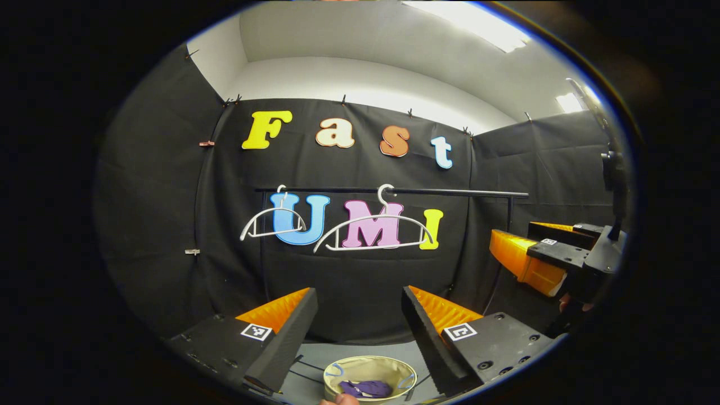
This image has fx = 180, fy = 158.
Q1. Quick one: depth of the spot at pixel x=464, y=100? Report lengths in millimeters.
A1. 1378 millimeters

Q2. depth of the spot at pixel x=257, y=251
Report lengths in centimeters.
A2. 89.1 centimeters

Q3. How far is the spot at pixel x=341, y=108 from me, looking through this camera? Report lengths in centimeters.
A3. 102.5 centimeters

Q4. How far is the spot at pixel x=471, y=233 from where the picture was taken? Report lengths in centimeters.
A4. 104.9 centimeters

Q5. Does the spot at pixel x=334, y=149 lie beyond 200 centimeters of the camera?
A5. no

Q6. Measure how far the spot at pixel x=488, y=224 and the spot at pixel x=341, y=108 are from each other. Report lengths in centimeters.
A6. 128.8 centimeters

